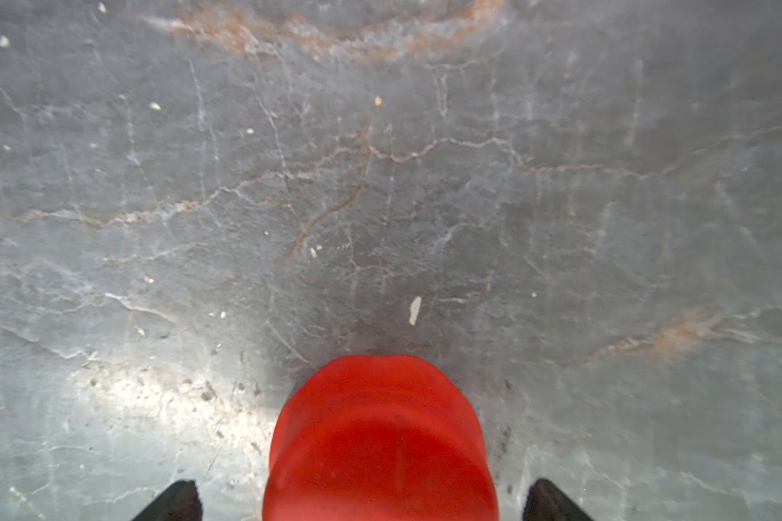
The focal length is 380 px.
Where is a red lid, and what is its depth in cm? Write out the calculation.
Position in the image: (379, 512)
Edges: (267, 489), (494, 489)
Span in pixels = 494 - 267 = 227 px
True span: about 6.1 cm
Distance from the camera = focal length * true span / span in pixels = 380 * 6.1 / 227 = 10.2 cm
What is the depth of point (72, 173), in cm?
11.5
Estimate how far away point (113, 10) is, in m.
0.11
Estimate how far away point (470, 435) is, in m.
0.10
